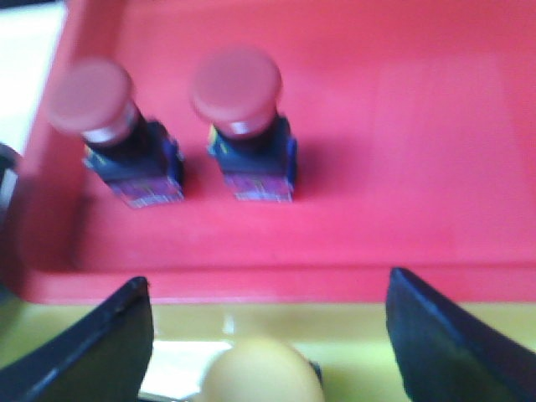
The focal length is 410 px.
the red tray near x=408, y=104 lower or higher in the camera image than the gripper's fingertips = Higher.
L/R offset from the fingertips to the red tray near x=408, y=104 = Right by 82 mm.
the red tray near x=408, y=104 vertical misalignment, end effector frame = Up by 32 mm.
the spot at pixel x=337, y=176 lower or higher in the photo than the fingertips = Higher.
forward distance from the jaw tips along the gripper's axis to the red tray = 156 mm.
